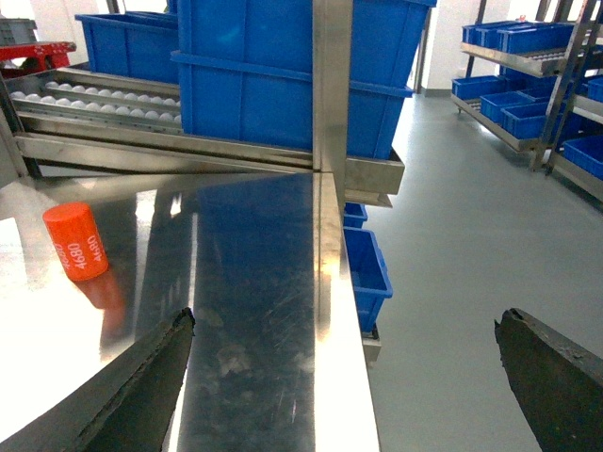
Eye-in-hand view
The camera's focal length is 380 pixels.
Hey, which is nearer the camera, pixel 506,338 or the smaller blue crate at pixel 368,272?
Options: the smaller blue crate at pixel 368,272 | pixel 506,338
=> pixel 506,338
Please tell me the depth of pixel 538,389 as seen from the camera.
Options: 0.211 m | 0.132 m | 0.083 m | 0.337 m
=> 0.083 m
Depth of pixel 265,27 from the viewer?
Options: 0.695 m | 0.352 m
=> 0.695 m
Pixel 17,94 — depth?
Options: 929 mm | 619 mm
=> 929 mm
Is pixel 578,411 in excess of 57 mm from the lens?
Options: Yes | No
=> Yes
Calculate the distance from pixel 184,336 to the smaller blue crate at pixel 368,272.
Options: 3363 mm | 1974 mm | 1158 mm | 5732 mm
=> 1158 mm
